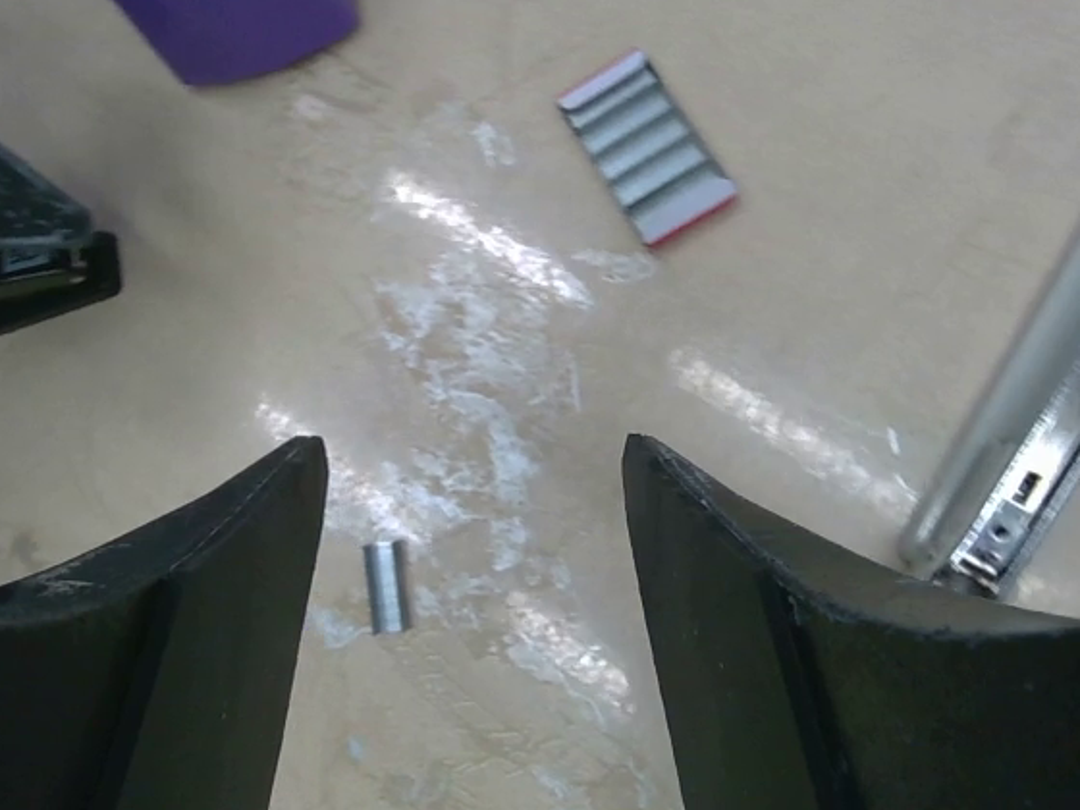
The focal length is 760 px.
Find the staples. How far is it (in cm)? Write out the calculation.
Location: (384, 585)
Edges: (384, 541), (390, 634)
Apparent size = √((390 − 384)² + (634 − 541)²) = 93 px
Actual size ≈ 3.7 cm
Depth = focal length × actual size ÷ apparent size = 760 × 3.7 ÷ 93 = 30.2 cm
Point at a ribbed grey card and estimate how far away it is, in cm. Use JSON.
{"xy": [645, 147], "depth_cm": 29.5}
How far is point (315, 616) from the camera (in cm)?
31.3
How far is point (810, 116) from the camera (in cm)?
28.7
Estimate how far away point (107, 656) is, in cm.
6.4
